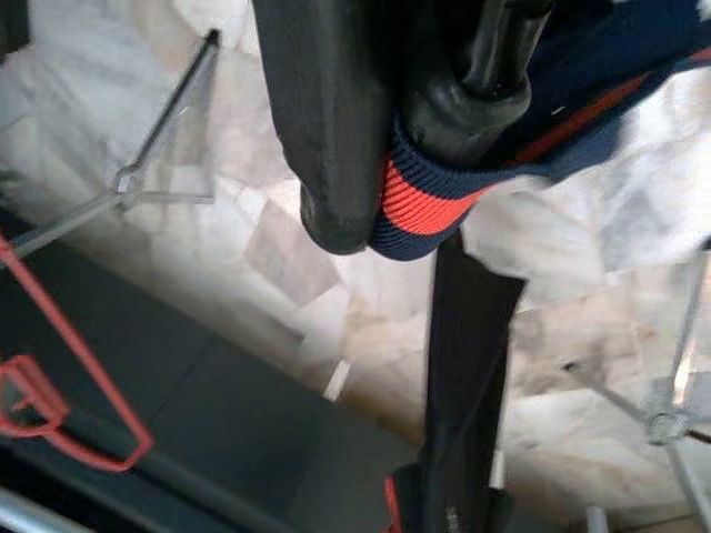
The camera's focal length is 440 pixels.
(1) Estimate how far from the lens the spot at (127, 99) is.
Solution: Around 1.054 m.
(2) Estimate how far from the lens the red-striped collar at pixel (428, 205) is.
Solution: Around 0.071 m.
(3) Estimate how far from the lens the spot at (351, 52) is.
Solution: Around 0.063 m.
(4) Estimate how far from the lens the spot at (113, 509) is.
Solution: Around 0.950 m.
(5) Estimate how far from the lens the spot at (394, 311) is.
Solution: Around 1.202 m.
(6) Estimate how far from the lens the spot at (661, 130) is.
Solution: Around 0.747 m.
